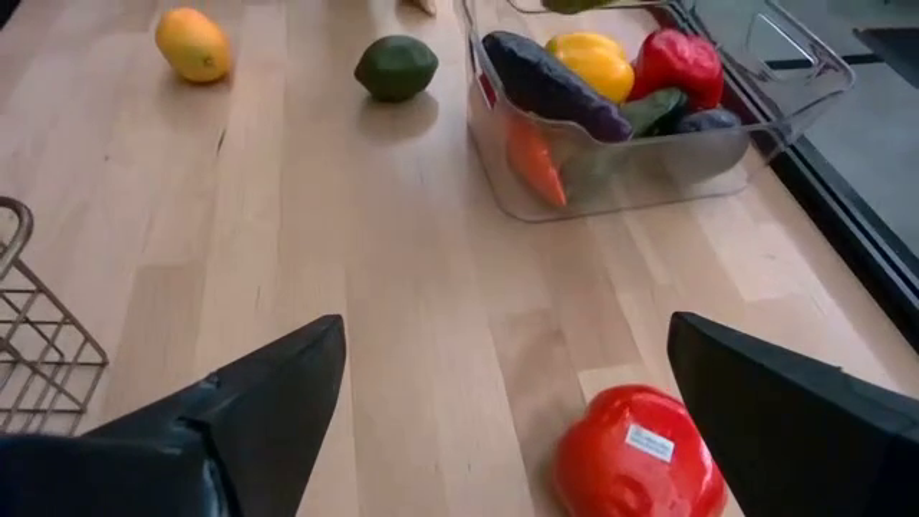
In the pointing direction, the distance still to close between the jaws and the yellow fruit at (193, 43) is 35 cm.
Measured at the fingertips, my distance to the dark green fruit at (397, 65) is 36 cm.
The TCP must translate sideways to align with the yellow fruit at (193, 43), by 24 cm to the left.
In the wrist camera image, pointing straight at the yellow fruit at (193, 43) requires the gripper to move up.
